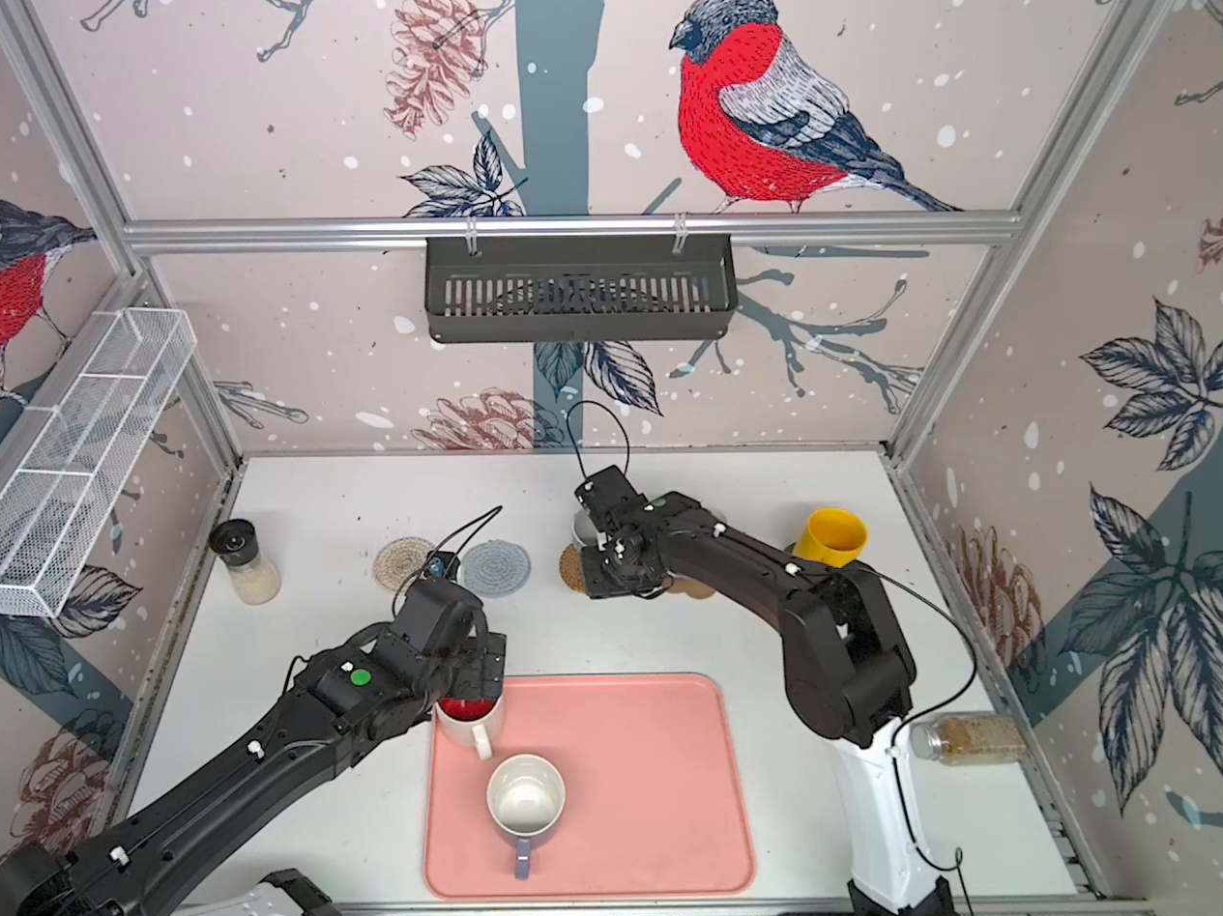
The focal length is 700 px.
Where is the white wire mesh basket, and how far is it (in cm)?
(144, 351), 93.8 cm
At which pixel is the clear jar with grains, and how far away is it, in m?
(977, 738), 0.850 m
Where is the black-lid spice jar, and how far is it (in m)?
(234, 542), 0.974 m
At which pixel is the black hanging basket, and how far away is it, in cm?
(575, 291), 107.3 cm
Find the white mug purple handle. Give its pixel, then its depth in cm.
(525, 796), 84.6 cm
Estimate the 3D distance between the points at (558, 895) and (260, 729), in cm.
45.5
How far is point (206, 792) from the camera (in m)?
0.460
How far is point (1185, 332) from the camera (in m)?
0.704
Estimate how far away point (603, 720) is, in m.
0.908
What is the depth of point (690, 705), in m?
0.921
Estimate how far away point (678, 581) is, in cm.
71.3
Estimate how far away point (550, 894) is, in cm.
79.0
